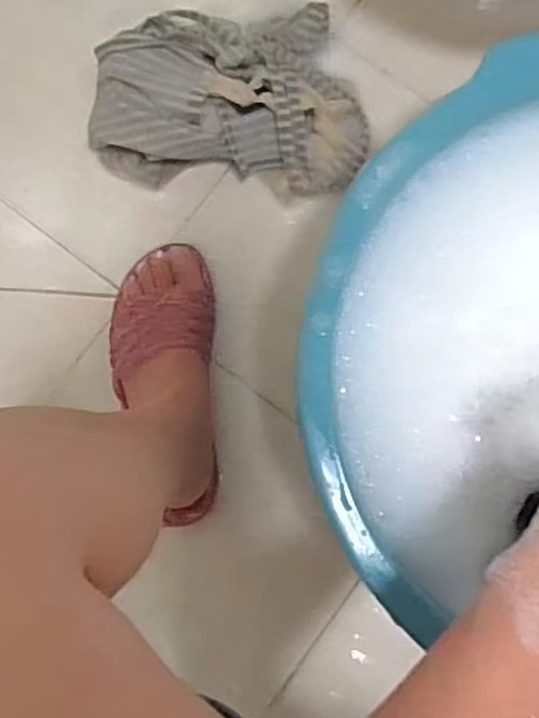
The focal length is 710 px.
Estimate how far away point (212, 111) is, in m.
0.56
